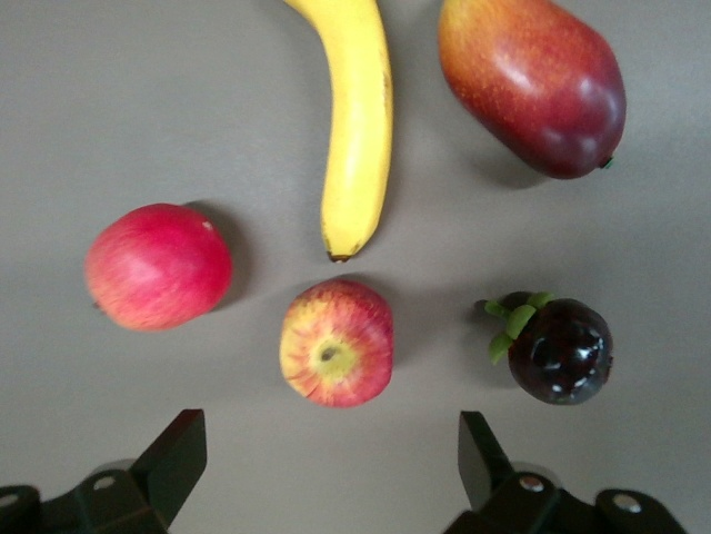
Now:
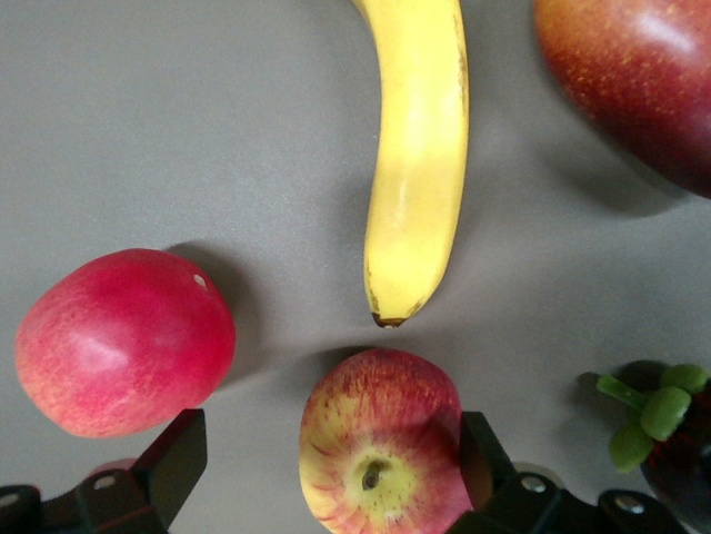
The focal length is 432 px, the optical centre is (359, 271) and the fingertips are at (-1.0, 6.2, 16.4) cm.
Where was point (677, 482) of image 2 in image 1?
[521, 364]
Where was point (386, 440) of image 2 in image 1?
[341, 331]
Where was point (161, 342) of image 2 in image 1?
[182, 263]
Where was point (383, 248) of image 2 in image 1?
[333, 205]
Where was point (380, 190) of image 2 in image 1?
[331, 166]
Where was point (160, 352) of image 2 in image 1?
[182, 269]
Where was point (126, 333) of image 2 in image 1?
[160, 256]
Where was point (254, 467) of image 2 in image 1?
[246, 367]
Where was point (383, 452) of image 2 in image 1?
[338, 339]
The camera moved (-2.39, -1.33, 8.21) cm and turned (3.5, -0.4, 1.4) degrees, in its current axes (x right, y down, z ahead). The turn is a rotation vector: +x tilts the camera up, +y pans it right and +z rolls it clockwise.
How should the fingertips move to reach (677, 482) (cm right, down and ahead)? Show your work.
In image 1: (521, 364)
Lens distortion: small
Without the rotation = (521, 364) rotated by (-3.5, 0.4, -1.4) degrees = (529, 388)
Disparity in x = 529 - 677 = -148 px
Pixels from centre = 529 - 359 = 170 px
Depth = (focal length * move right - pixels from centre * move ahead) / disparity = (432 * (-2.39) - 170 * 8.21) / (-148) = (-1032.48 - 1395.7) / (-148) = -2428.18 / (-148) = 16.4 cm
Right of the camera ~ 12.2 cm
Down from the camera ~ 8.1 cm
From the fingertips = (right, down, depth) - fingertips = (12.2, 8.1, 16.4) - (-1.0, 6.2, 16.4) = (13.2, 1.9, 0.0) cm
Between the fingers? no
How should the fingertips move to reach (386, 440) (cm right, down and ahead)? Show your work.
In image 1: (341, 331)
Lens distortion: small
Without the rotation = (341, 331) rotated by (-3.5, 0.4, -1.4) degrees = (346, 359)
Disparity in y = 359 - 440 = -81 px
Pixels from centre = 359 - 271 = 88 px
Depth = (focal length * move down - pixels from centre * move ahead) / disparity = (432 * (-1.33) - 88 * 8.21) / (-81) = (-574.56 - 722.48) / (-81) = -1297.04 / (-81) = 16.0 cm
Right of the camera = (x - centre x) * depth / focal length = (386 - 359) * 16.0 / 432 = 1.0 cm
Down from the camera = (y - centre y) * depth / focal length = (440 - 271) * 16.0 / 432 = 6.3 cm
From the fingertips = (right, down, depth) - fingertips = (1.0, 6.3, 16.0) - (-1.0, 6.2, 16.4) = (2.0, 0.1, -0.4) cm
Between the fingers? maybe
